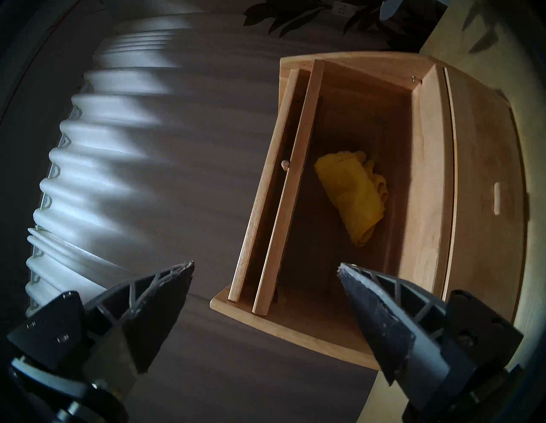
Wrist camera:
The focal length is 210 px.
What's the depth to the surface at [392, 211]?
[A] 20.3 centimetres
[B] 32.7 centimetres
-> [B]
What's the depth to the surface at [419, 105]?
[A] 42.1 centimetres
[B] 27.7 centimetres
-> [B]
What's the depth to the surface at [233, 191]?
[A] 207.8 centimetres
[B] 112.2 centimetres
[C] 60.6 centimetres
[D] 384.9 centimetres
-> [B]
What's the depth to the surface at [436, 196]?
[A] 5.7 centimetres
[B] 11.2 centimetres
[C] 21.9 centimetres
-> [C]
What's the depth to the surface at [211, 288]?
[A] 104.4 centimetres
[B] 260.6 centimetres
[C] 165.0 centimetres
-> [A]
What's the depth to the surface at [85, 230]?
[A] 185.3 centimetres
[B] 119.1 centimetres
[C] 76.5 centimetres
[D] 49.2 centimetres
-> [B]
